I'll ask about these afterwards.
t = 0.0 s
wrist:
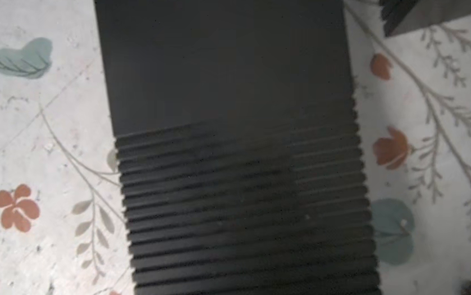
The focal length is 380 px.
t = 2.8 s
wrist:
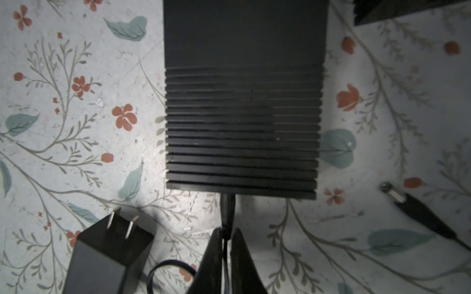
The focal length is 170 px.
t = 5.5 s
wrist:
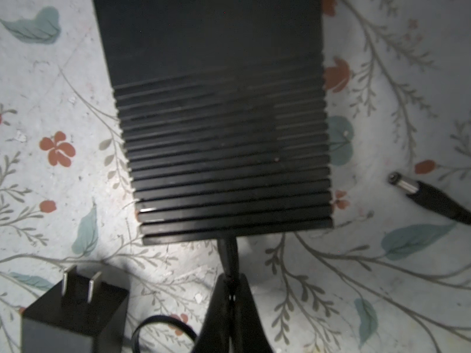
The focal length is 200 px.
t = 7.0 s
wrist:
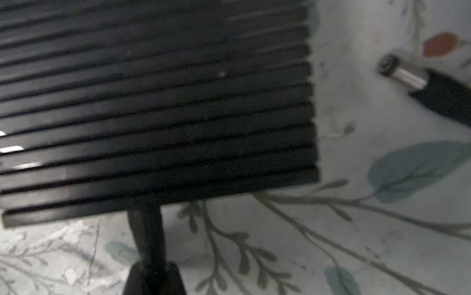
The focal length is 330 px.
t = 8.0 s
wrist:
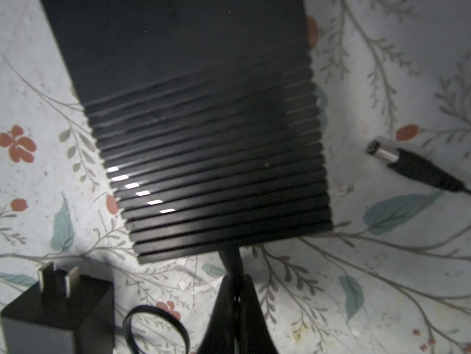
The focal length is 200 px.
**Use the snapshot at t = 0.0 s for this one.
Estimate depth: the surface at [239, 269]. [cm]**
10.1 cm

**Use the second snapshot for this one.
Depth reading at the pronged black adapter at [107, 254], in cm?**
8.8 cm

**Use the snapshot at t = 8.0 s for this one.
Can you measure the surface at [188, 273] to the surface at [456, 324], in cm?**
13.4 cm

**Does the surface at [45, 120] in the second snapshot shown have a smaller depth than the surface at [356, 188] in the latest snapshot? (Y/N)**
N

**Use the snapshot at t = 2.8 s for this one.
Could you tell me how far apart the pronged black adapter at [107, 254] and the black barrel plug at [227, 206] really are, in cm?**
6.8 cm

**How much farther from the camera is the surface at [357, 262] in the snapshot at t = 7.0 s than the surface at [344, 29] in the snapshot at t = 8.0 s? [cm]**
4.8 cm

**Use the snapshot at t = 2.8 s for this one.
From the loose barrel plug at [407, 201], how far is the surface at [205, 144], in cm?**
10.2 cm

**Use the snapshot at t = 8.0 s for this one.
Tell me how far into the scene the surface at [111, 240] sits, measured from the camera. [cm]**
10.1 cm

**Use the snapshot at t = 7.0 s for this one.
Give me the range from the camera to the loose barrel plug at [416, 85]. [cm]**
9.1 cm

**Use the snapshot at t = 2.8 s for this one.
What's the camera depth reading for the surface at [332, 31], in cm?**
8.3 cm

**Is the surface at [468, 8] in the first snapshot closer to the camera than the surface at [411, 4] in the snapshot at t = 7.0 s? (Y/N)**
N

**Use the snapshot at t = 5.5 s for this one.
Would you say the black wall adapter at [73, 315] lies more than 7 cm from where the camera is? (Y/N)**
Y

